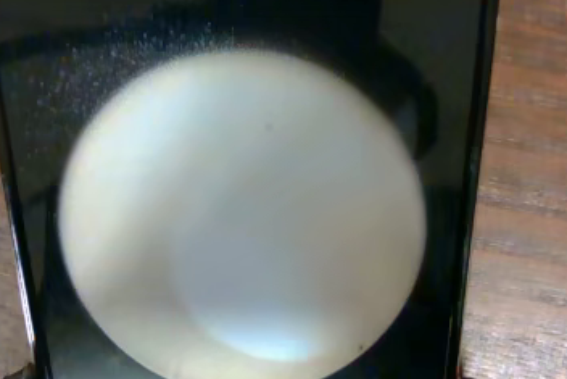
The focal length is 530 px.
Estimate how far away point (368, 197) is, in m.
0.082
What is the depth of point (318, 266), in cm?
8.5
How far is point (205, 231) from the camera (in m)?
0.083
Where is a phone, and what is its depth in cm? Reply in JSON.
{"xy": [103, 0], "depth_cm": 7.8}
